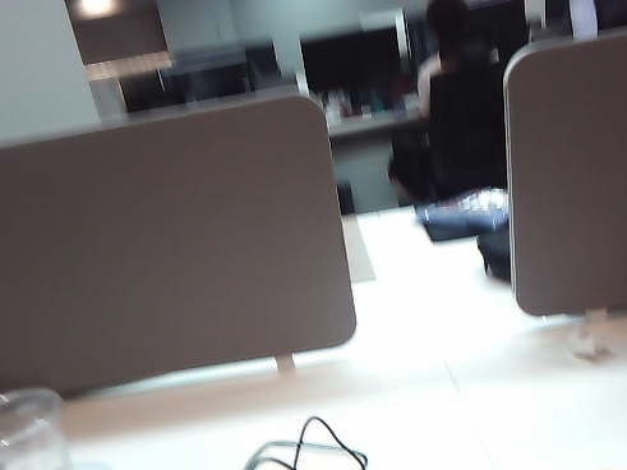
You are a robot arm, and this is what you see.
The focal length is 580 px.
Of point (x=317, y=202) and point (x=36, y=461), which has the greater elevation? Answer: point (x=317, y=202)
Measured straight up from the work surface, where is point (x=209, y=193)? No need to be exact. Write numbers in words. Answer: two hundred forty-five millimetres
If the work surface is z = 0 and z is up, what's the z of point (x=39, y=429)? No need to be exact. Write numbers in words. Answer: one hundred thirteen millimetres
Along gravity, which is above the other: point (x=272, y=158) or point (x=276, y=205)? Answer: point (x=272, y=158)
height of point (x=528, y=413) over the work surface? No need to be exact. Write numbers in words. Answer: zero millimetres
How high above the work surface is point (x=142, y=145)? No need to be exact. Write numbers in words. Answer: three hundred nine millimetres
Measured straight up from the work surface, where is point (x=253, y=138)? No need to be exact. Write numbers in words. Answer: two hundred ninety-six millimetres
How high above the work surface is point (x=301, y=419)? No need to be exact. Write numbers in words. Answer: zero millimetres
